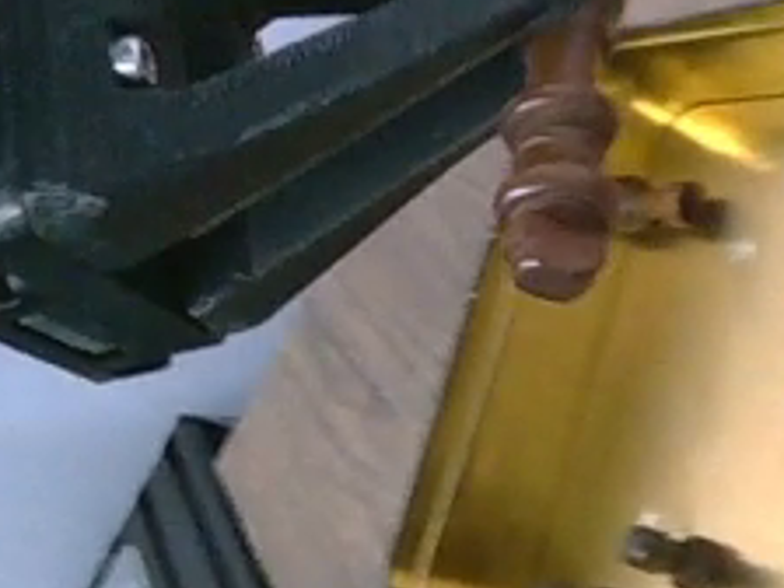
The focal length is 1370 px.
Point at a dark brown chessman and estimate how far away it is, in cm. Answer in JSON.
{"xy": [551, 208], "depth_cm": 16.9}
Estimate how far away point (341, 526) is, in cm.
51.3
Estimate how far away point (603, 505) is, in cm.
39.3
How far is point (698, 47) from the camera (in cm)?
37.5
